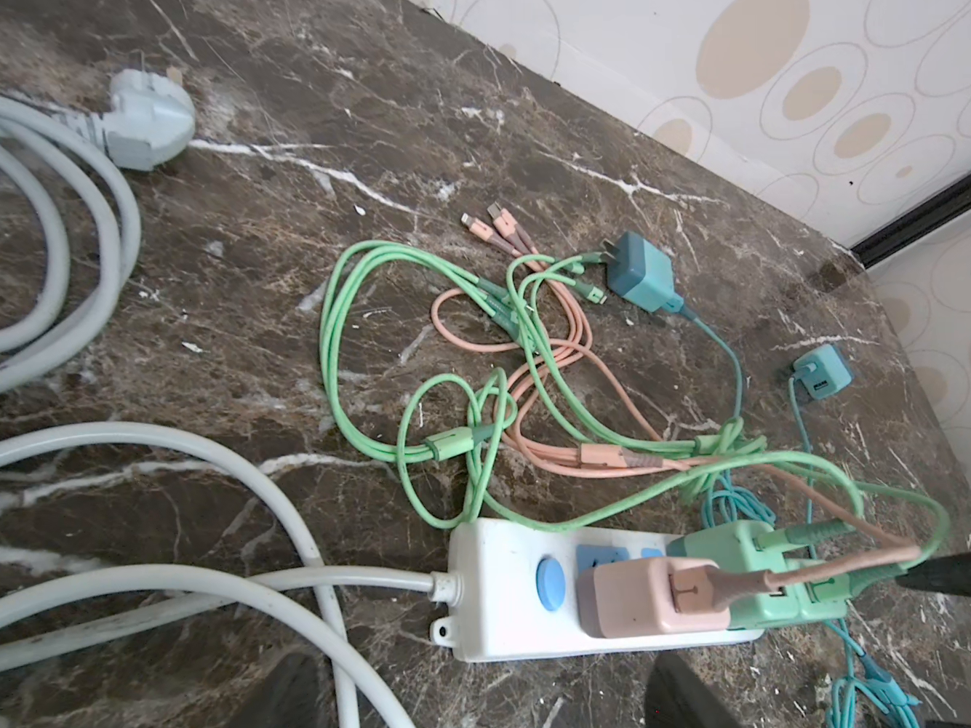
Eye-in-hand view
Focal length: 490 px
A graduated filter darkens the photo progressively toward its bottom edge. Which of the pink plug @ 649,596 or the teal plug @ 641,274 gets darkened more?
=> the pink plug
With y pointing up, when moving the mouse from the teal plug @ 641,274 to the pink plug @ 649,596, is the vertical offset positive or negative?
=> negative
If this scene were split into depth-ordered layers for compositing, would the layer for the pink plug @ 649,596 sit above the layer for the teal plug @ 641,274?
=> yes
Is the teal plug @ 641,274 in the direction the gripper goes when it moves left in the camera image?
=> no
